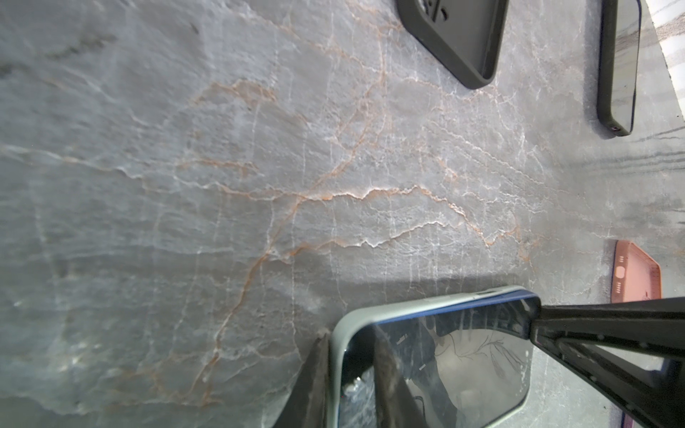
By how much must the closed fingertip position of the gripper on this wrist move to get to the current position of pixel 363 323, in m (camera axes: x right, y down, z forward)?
(0.006, -0.009, 0.002)

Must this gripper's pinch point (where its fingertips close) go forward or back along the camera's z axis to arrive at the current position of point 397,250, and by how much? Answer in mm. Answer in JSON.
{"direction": "forward", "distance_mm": 26}

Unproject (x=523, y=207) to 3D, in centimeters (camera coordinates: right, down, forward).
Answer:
(12.8, -0.3, 17.7)

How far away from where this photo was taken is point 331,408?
0.092 meters

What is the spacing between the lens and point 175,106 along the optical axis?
76 mm

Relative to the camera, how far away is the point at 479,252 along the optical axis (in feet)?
0.497

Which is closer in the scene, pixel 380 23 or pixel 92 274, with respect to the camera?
pixel 92 274

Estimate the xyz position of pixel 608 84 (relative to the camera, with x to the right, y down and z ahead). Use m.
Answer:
(0.261, -0.120, 0.241)

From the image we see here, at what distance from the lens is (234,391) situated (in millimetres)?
84

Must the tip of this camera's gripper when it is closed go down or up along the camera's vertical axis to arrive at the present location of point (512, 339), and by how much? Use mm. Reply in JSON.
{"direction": "down", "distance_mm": 24}

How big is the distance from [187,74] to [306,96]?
0.132ft

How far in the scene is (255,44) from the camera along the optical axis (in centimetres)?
8.7

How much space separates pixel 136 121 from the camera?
71mm

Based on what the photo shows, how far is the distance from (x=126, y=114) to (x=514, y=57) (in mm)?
222

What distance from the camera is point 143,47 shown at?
0.072 m

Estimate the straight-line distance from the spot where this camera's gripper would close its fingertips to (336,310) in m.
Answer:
0.015

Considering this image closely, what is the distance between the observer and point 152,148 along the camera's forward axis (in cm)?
7.3

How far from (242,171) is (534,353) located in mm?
236

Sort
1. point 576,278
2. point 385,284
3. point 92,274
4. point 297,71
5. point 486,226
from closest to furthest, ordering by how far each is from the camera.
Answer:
point 92,274 < point 297,71 < point 385,284 < point 486,226 < point 576,278

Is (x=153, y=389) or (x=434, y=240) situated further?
(x=434, y=240)

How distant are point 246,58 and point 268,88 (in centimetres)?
1.1

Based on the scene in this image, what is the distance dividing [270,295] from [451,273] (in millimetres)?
101

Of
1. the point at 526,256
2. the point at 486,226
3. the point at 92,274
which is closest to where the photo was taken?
the point at 92,274

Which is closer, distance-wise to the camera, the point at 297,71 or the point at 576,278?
the point at 297,71

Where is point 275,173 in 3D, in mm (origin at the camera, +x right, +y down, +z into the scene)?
(-28, -13, 91)

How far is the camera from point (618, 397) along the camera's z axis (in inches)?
5.06

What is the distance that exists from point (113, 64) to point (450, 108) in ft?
0.473
